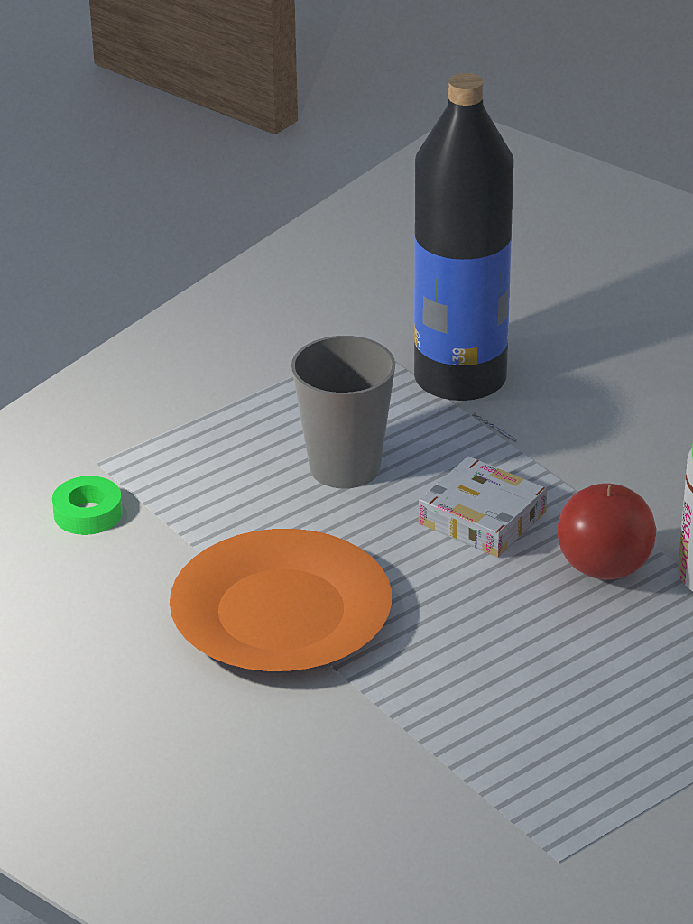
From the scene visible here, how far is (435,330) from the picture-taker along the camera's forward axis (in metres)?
2.305

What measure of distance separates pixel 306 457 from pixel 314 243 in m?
0.368

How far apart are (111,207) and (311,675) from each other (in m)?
2.242

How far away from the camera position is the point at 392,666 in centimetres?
204.4

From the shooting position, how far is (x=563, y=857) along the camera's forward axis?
6.134ft

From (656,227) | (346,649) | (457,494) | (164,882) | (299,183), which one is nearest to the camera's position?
(164,882)

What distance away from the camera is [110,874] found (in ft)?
6.110

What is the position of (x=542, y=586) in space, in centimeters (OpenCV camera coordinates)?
(16.6, 10.6, 212.3)

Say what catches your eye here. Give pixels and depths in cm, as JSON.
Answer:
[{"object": "plate", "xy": [281, 599], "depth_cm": 210.7}]

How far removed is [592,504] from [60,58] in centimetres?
272.2

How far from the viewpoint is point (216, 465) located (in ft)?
7.435

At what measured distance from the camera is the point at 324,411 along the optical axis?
7.138ft

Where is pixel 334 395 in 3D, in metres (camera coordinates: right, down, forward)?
(-0.010, -0.057, 2.159)

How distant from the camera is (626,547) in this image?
208.3 centimetres

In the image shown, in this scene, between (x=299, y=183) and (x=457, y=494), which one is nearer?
(x=457, y=494)

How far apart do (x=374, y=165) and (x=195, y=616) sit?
2287 millimetres

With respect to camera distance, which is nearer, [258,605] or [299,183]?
[258,605]

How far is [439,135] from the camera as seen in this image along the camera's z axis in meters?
2.208
